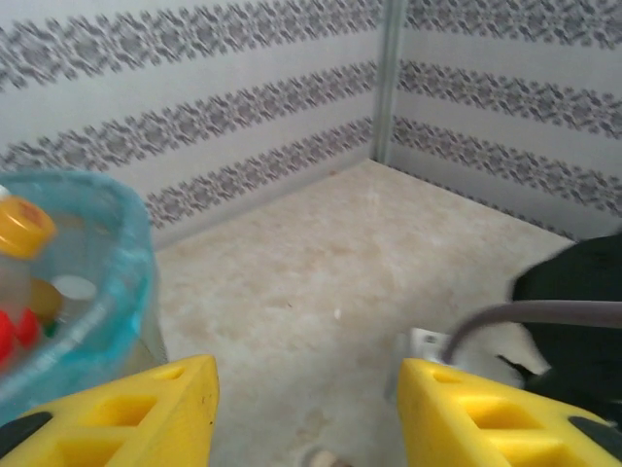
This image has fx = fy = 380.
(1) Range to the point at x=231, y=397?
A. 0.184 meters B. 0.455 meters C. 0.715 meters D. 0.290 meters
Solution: B
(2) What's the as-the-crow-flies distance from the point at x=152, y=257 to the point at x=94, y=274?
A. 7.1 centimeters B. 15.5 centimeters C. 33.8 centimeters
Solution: B
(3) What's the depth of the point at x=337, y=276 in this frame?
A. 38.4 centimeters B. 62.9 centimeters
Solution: B
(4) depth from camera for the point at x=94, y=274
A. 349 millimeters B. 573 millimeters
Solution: A
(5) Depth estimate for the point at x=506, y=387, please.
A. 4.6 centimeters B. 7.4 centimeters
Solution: B
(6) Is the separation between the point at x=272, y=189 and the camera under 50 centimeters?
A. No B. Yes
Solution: A
